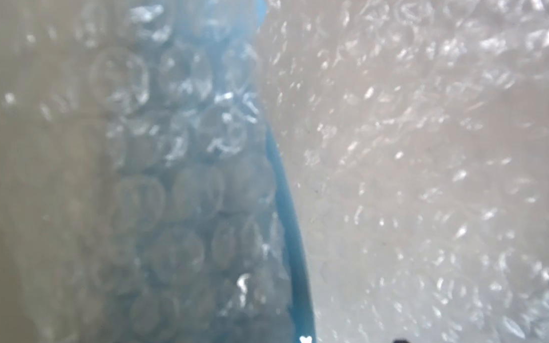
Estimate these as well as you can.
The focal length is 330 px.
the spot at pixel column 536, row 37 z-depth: 10cm
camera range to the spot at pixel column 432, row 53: 10cm
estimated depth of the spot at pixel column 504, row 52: 10cm
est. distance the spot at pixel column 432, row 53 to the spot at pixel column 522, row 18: 2cm
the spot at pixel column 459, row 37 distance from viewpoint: 9cm
